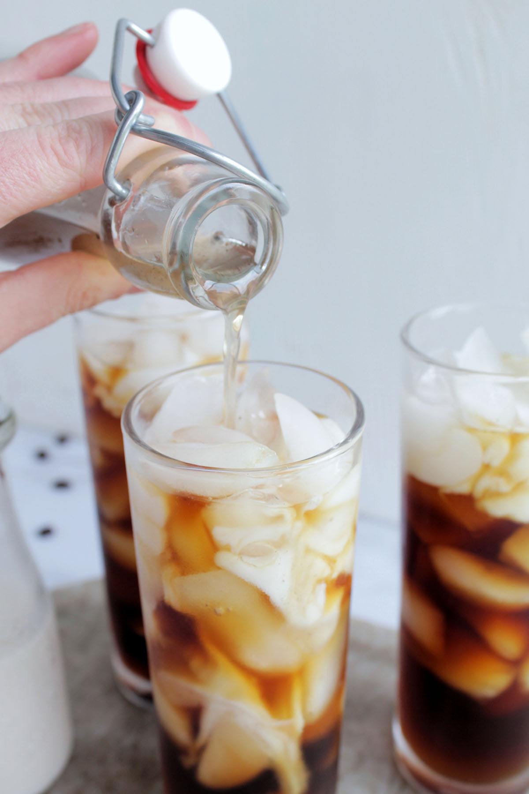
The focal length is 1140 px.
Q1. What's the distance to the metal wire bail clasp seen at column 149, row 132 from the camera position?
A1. roughly 26.4 centimetres

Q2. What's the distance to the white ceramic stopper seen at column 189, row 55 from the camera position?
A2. roughly 30.1 centimetres

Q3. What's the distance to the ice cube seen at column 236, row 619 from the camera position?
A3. roughly 26.7 centimetres

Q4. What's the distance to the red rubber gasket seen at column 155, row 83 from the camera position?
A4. roughly 30.9 centimetres

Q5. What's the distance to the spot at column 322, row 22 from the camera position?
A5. roughly 40.9 centimetres

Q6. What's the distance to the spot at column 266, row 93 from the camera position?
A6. roughly 43.5 centimetres

